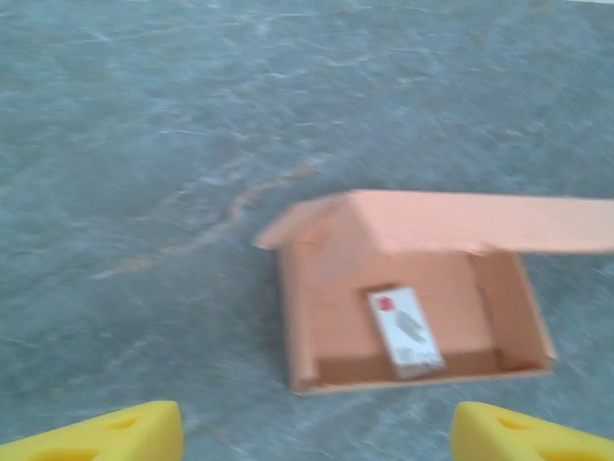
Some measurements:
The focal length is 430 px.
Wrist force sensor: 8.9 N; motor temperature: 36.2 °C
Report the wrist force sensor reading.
8.9 N
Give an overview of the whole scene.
A wrist or gripper camera looks down at a grey-green surface with pale and brownish veins. An open brown cardboard box with its flaps raised holds a small white package with a red mark and a grey picture on it. The tips of two yellow fingers show at the bottom corners, and the image is slightly blurry.
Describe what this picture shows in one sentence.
An open cardboard box with a small white package inside sits on a grey-green marbled surface, with two yellow gripper fingers at the bottom edge.
Is the tool tip closer to the box at (x=425, y=223) or the point at (x=405, y=330)?
The box
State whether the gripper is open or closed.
The gripper is open.
